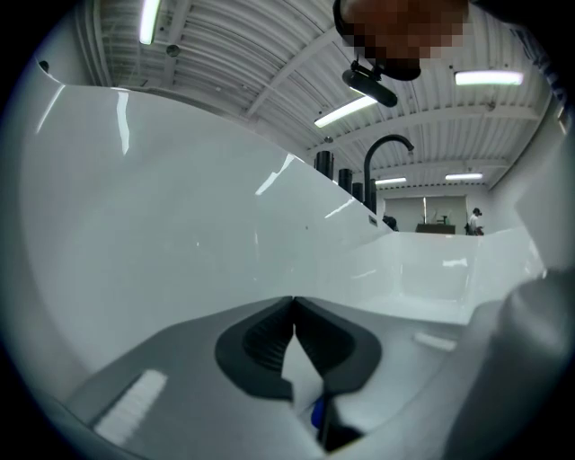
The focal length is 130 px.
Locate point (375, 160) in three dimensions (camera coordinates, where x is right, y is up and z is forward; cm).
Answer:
(244.6, 202.8, 326.2)

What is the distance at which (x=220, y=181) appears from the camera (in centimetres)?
11.8

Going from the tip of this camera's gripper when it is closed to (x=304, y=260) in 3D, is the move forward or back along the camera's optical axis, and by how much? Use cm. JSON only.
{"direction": "forward", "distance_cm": 7.3}

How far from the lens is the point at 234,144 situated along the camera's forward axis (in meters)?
0.130

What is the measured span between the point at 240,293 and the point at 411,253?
113.7cm

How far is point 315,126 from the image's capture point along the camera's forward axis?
2.523 metres

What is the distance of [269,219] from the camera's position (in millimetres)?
152

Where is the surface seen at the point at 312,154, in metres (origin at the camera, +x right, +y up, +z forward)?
(0.572, 2.054, 3.314)

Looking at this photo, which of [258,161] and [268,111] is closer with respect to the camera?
[258,161]

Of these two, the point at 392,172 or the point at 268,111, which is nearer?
the point at 268,111

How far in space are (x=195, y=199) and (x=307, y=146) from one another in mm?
3900

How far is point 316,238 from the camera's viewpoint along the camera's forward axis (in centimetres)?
20.7

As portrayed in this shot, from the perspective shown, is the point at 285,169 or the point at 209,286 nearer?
the point at 209,286

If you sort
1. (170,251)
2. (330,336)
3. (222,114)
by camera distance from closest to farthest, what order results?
(330,336) < (170,251) < (222,114)

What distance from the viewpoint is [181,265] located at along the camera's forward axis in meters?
0.089

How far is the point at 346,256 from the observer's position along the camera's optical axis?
0.885 feet

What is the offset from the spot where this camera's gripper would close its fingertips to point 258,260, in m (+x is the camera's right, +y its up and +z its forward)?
(-0.042, 0.022, 0.027)

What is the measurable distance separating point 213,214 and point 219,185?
1.15 inches

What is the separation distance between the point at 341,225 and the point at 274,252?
0.568 feet

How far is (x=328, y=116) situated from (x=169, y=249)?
9.194 ft

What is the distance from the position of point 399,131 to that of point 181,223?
380.0 cm

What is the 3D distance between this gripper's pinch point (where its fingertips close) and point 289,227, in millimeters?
85

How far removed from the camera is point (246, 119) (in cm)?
223.5

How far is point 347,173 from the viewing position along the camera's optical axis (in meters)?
0.350

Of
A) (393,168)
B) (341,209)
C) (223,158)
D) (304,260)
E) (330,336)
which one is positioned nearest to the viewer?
(330,336)

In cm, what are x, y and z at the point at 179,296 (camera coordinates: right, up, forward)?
(-8.9, -5.2, 8.4)

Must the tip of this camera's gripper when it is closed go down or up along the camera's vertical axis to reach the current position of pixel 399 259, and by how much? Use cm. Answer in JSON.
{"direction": "down", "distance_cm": 15.1}
